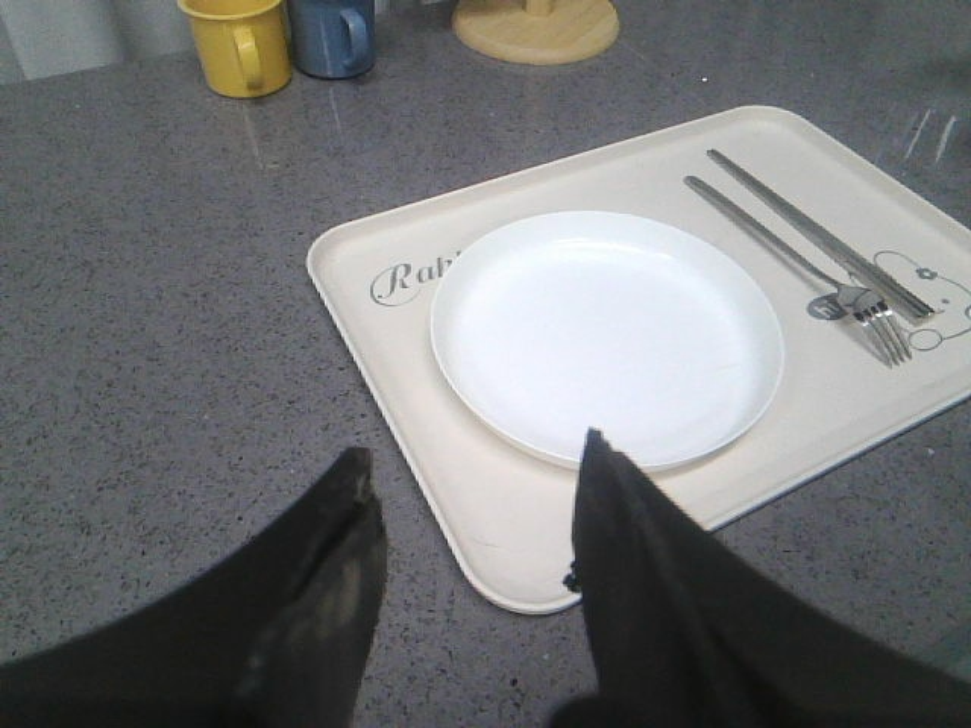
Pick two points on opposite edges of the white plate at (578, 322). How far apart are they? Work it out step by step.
True span ≈ 18.3 cm
Opposite edges: (431, 335), (781, 342)
Span in pixels = √((781 − 431)² + (342 − 335)²) = 350 px
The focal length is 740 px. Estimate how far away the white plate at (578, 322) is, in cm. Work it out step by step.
Depth = focal length × true span ÷ span in pixels = 740 × 18.3 ÷ 350 = 38.7 cm
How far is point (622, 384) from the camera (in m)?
0.384
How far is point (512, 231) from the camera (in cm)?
44.5
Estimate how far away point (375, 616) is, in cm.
11.1
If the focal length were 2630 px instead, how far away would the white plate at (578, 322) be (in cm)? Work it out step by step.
Depth = focal length × true span ÷ span in pixels = 2630 × 18.3 ÷ 350 = 137.5 cm
